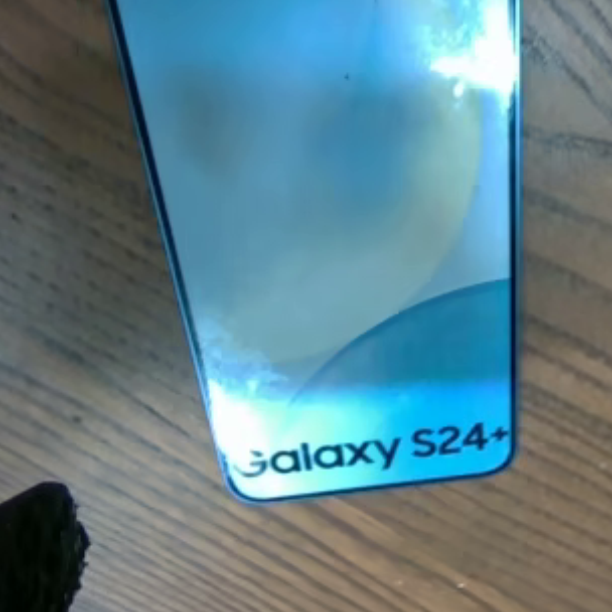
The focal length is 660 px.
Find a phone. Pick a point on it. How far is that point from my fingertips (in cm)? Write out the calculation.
Where the fingertips would meet: pixel (394, 523), depth ≈ 9.5 cm
Phone: pixel (321, 39), depth ≈ 12.2 cm
Forward = object depth - fingertip depth = 12.2 - 9.5 = 2.7 cm
Right of the fingertips ≈ -1.4 cm
Down from the fingertips ≈ -8.1 cm
Straight-line distance = √(forward² + right² + down²) = √(2.7² + (-1.4)² + (-8.1)²) = 8.7 cm
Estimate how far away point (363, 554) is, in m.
0.192
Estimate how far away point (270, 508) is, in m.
0.181
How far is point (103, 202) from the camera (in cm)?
14.0
